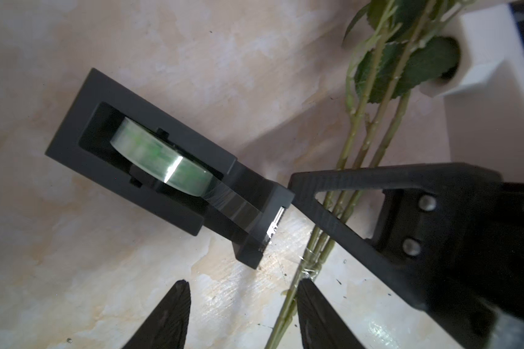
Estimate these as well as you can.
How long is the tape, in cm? 8 cm
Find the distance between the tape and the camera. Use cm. 9 cm
